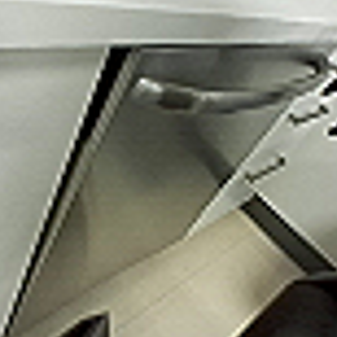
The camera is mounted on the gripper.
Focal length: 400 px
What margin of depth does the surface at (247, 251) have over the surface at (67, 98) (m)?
1.13
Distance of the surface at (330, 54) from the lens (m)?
0.82
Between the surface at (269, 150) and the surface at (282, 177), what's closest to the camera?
surface at (269, 150)
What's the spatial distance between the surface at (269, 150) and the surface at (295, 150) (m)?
0.31
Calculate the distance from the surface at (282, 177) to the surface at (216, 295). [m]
0.52
